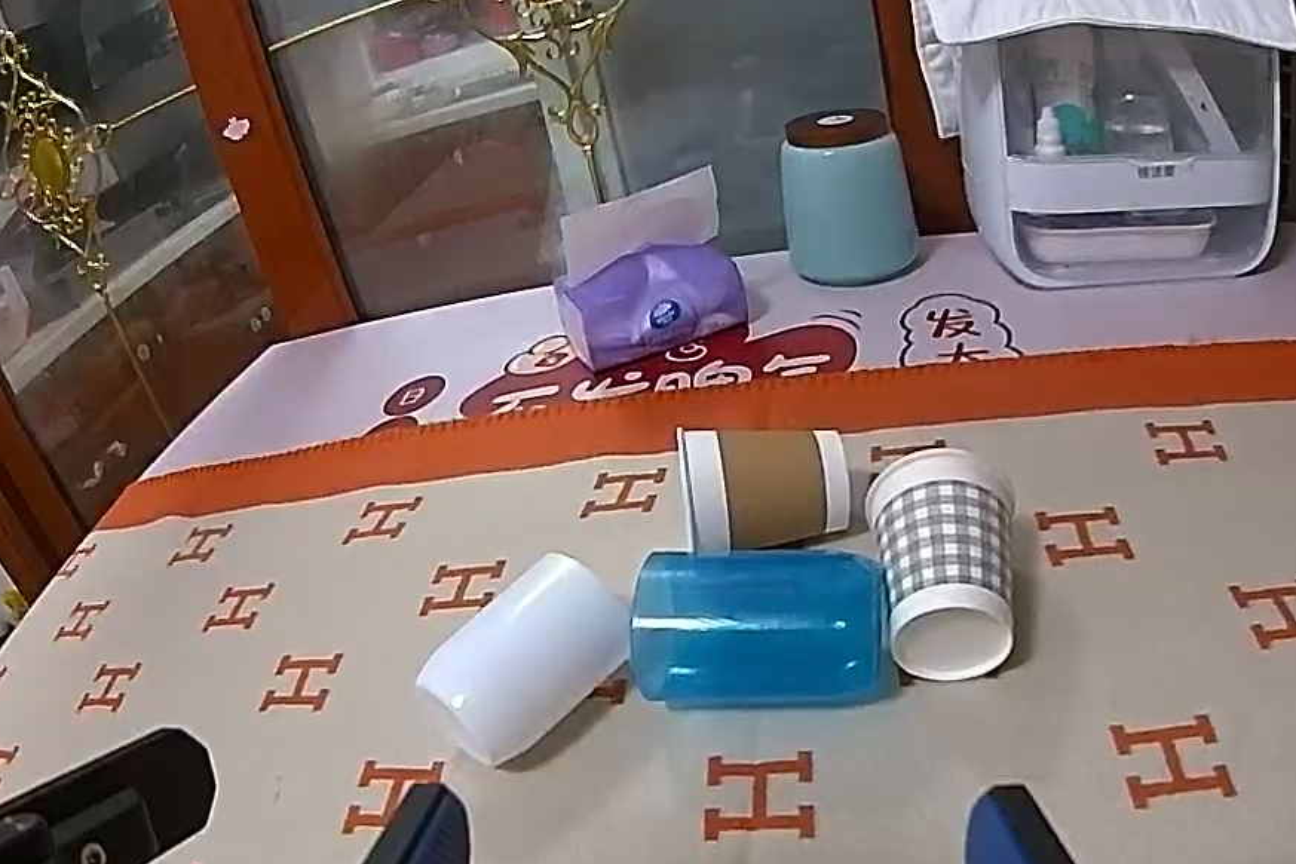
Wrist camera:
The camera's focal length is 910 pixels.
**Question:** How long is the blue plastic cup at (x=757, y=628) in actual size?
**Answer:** I make the blue plastic cup at (x=757, y=628) about 10.6 cm.

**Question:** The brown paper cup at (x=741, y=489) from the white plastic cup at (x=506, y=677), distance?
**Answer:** They're about 14.9 cm apart.

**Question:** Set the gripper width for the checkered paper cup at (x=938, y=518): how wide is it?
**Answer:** Probably around 5.6 cm.

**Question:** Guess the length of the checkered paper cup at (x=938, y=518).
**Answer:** That's around 10.4 cm.

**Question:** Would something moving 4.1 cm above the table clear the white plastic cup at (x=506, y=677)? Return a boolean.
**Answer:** false

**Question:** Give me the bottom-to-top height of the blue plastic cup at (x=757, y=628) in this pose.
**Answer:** It stands 5.9 cm high.

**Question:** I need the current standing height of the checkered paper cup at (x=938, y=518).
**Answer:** It stands 6.6 cm high.

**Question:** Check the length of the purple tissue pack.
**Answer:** I'd put the purple tissue pack at 14.3 cm.

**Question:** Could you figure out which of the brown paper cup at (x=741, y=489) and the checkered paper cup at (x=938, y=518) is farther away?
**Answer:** My answer is the brown paper cup.

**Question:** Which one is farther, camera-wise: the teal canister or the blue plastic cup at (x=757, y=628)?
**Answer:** That's the teal canister.

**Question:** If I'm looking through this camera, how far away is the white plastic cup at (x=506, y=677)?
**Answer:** The depth is 38.3 cm.

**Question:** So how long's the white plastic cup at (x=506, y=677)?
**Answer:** close to 9.7 cm

